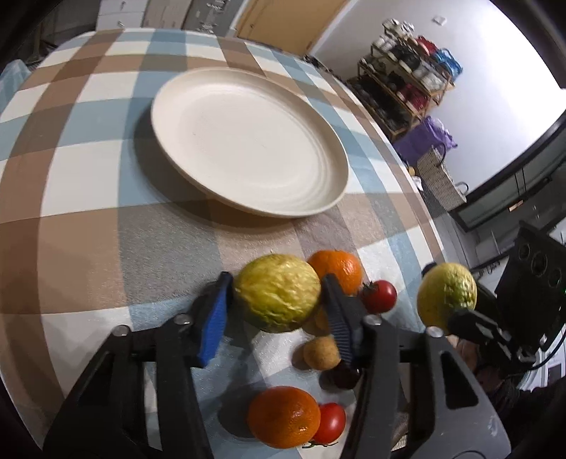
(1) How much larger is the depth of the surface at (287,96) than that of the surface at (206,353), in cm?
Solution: 17.5 cm
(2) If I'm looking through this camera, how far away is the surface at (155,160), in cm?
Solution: 14.4 cm
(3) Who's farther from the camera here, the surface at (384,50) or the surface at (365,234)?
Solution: the surface at (384,50)
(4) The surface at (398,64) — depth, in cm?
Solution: 106.4 cm
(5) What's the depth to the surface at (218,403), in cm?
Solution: 9.1 cm
